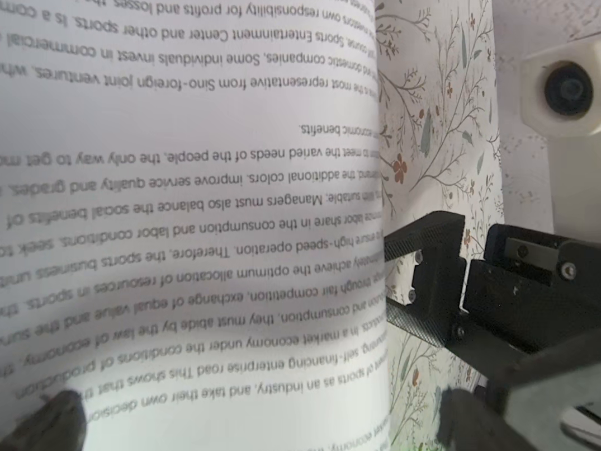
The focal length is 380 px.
(1) If you measured from the camera, how much farther would the surface at x=448, y=198 be than the surface at x=425, y=37?
Solution: 56 millimeters
(2) From where this photo was taken, how far away is the surface at x=170, y=226?
Solution: 107 millimeters
(3) Is the surface at x=222, y=49 or the surface at x=276, y=432 the nearer one?
Solution: The surface at x=222, y=49
